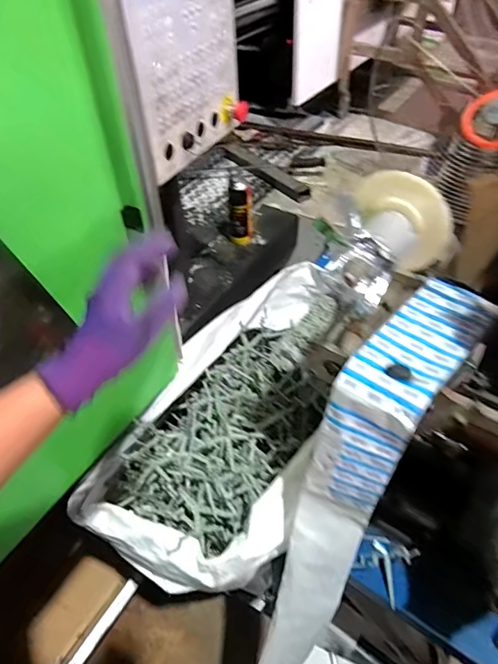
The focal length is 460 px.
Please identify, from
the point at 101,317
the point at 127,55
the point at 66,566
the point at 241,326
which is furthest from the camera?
the point at 66,566

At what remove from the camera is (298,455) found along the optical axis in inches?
33.70

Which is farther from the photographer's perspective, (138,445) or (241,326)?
(241,326)

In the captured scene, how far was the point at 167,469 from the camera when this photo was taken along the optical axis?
0.872m

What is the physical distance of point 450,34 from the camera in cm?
161.1

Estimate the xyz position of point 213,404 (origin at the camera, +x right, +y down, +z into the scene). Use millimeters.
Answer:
(-75, 155, 980)

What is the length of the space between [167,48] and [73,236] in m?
0.318

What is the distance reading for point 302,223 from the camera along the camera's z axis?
4.989 feet

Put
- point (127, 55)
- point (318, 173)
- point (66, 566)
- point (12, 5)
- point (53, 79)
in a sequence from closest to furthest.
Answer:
point (12, 5), point (53, 79), point (127, 55), point (66, 566), point (318, 173)

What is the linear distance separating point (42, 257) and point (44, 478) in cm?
37.0

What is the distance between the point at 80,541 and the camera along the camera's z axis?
4.222 ft

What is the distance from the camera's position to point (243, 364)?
42.94 inches

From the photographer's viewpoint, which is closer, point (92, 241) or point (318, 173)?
point (92, 241)

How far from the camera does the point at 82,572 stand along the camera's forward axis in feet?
4.105

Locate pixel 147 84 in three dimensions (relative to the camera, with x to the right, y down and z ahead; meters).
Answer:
(-0.151, -0.365, 0.678)

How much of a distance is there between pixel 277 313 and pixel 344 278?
649 mm

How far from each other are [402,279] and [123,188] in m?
0.457

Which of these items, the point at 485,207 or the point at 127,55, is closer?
the point at 127,55

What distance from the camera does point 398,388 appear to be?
0.578m

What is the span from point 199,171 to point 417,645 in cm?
164.2

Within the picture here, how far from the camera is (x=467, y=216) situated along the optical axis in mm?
790

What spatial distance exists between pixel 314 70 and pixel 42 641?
201.8 centimetres

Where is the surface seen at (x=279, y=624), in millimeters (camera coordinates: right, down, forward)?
(54, 513, 804)
